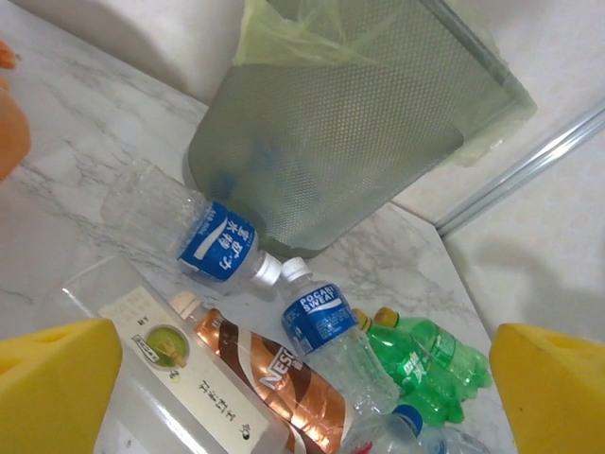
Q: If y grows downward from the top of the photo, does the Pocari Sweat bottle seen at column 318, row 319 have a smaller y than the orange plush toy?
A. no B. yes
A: A
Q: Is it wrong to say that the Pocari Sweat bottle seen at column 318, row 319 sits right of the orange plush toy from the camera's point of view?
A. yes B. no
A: B
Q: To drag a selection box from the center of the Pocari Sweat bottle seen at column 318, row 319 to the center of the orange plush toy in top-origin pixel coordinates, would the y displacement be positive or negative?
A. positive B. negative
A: B
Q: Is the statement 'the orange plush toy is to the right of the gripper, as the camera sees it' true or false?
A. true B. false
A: B
